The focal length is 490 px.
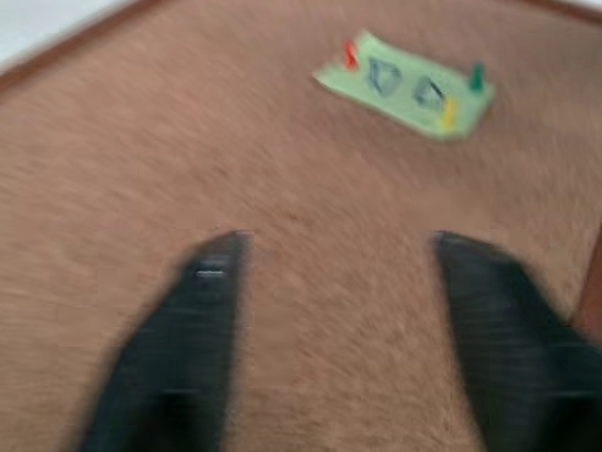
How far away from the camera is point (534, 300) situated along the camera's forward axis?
0.245 ft

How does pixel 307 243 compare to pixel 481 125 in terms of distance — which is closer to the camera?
pixel 307 243

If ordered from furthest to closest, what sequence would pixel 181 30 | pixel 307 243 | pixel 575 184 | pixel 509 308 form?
pixel 181 30 > pixel 575 184 > pixel 307 243 > pixel 509 308

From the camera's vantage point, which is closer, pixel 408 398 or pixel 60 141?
pixel 408 398

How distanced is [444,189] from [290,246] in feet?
0.227

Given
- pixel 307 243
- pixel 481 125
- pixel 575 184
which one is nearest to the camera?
pixel 307 243

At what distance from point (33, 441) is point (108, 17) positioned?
0.224 meters

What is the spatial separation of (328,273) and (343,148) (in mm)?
64

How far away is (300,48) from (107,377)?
225 millimetres

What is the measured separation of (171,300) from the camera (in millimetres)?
78

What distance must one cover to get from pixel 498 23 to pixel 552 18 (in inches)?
1.46

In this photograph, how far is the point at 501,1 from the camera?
0.986ft

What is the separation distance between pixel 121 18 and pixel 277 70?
10.0 cm

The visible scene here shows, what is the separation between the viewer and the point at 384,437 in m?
0.137

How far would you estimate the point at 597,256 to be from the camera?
0.177 meters

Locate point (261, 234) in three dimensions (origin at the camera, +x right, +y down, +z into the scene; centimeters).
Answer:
(-1.5, 0.3, 17.8)

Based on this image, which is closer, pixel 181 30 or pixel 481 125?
pixel 481 125

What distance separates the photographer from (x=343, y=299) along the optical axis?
16.3 centimetres

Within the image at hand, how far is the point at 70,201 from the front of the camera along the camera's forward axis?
184 millimetres

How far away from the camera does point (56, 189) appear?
0.616 ft

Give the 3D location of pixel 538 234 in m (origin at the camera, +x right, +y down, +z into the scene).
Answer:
(0.090, 0.003, 0.183)

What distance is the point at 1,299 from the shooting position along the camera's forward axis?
15.7 cm

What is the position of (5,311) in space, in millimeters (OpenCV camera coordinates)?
(-96, 28, 155)
